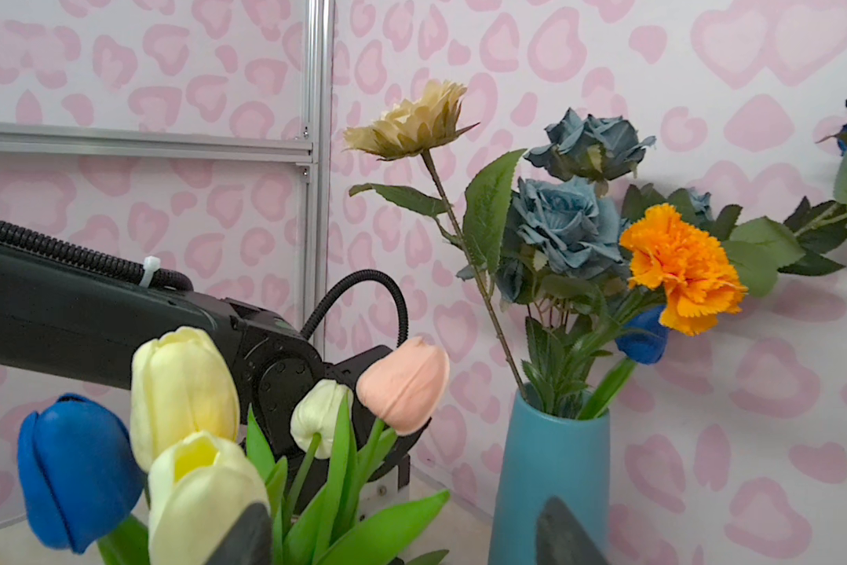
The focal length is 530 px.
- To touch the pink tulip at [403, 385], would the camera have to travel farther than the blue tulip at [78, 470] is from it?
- Yes.
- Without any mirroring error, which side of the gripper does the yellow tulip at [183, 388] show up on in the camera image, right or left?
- Left.
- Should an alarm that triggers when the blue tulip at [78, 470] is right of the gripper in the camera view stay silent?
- Yes.
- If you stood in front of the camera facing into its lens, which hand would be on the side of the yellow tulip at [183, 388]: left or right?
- Right.
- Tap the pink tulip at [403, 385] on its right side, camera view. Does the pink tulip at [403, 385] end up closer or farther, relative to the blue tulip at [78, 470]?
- Closer.
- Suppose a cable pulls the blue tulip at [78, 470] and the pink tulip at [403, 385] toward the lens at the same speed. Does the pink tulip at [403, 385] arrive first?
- No.
